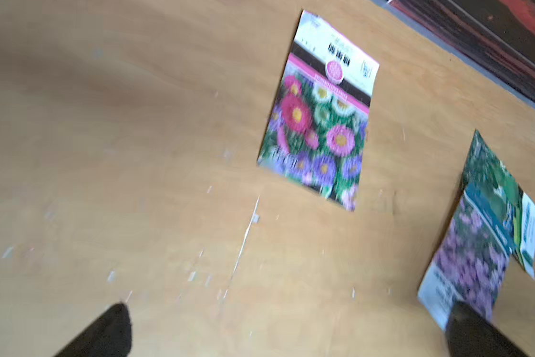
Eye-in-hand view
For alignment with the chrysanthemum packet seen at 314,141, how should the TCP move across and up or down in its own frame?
Right by 3.1 cm, down by 5.7 cm.
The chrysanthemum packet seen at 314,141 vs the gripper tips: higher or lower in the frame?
Higher.
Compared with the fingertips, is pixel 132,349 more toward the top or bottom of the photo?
Bottom.
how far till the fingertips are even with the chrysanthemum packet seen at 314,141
21.4 cm.
